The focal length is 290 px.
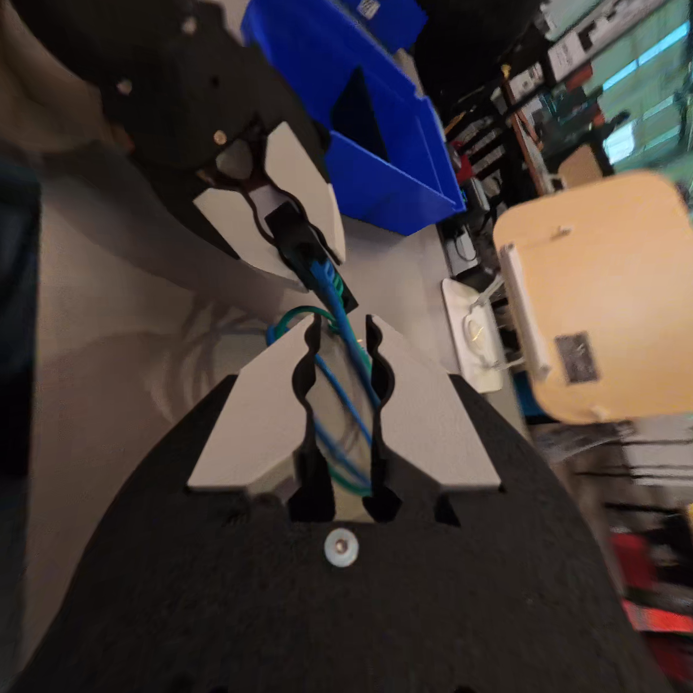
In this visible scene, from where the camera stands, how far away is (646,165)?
4479 millimetres

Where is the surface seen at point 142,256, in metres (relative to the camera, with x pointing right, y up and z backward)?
(-0.156, 0.069, -0.222)

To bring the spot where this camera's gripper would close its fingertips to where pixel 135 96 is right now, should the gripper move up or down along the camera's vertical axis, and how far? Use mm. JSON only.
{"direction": "up", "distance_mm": 105}

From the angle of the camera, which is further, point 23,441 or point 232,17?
point 232,17

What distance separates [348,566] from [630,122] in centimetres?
723.4

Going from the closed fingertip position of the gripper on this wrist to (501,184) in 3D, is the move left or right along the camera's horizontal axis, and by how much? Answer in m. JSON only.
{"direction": "right", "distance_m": 1.449}

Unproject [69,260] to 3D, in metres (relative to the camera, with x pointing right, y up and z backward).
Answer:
(-0.184, 0.057, -0.193)

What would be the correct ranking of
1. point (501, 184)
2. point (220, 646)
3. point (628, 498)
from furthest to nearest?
1. point (628, 498)
2. point (501, 184)
3. point (220, 646)

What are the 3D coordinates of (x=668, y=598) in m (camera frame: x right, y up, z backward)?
(3.482, -2.722, -3.139)

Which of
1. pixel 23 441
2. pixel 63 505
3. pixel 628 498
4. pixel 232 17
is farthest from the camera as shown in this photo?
pixel 628 498

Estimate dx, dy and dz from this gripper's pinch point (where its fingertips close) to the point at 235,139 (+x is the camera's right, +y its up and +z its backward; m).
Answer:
(-0.061, 0.101, -0.011)

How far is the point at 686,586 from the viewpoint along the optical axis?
9.735 ft

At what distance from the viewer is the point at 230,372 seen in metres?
0.24

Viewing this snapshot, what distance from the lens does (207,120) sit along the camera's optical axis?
0.496ft

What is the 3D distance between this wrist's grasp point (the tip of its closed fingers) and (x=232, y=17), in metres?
0.48

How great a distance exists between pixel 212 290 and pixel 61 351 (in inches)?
4.25

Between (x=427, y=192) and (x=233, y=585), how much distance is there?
0.43m

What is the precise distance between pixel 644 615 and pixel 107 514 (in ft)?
6.65

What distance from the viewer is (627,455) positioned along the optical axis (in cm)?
445.1

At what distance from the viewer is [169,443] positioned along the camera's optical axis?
72mm

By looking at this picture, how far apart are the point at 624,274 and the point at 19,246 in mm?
683

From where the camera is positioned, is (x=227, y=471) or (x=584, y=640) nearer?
(x=584, y=640)

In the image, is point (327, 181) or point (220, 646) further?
point (327, 181)

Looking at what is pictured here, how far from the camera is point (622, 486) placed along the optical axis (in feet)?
13.81

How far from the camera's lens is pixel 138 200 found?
23.2cm

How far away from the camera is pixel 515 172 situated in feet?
7.88

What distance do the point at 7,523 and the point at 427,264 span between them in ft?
1.90
